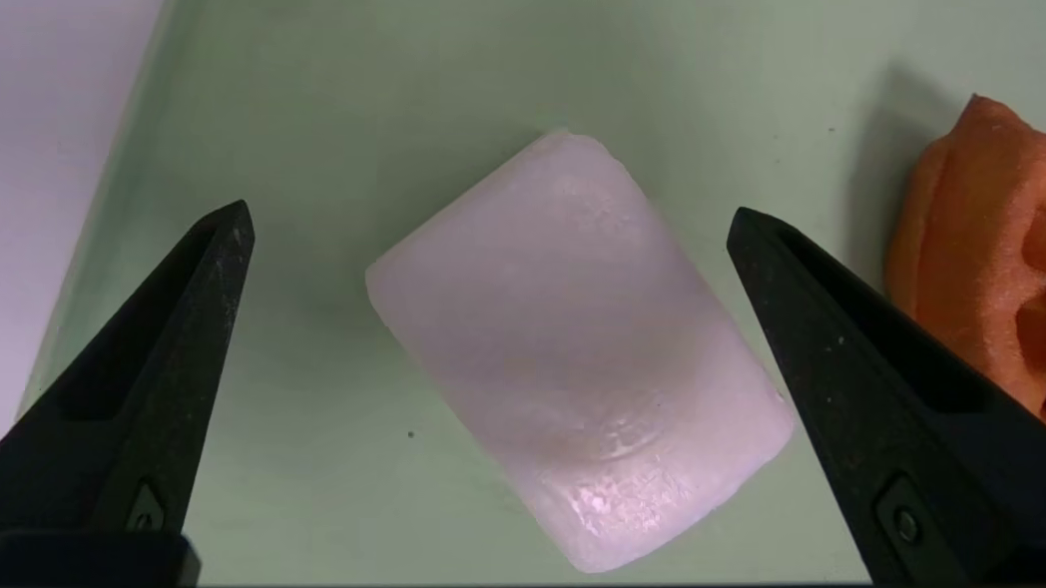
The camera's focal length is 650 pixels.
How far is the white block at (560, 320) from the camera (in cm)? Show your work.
Real size ~ 8.7 cm
Edges: (465, 194), (707, 513)
Apparent size = sqrt((707 - 465)**2 + (513 - 194)**2) = 400 px
Depth = focal length * real size / apparent size = 650 * 8.7 / 400 = 14.1 cm
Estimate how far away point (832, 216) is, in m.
0.16
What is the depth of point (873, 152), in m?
0.16
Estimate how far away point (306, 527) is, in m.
0.17
